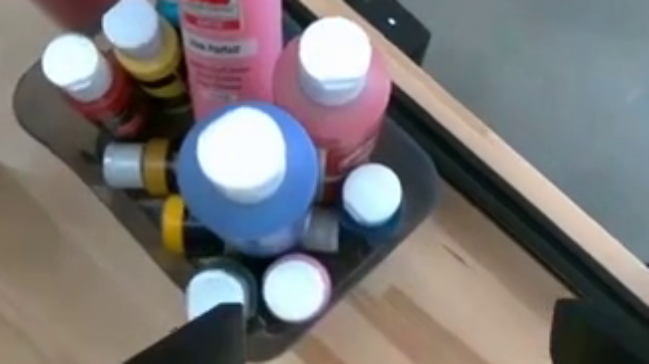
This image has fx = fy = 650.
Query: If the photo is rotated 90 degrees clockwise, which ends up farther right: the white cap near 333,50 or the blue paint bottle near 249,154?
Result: the white cap
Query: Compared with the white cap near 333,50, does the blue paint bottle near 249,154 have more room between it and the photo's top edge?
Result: yes
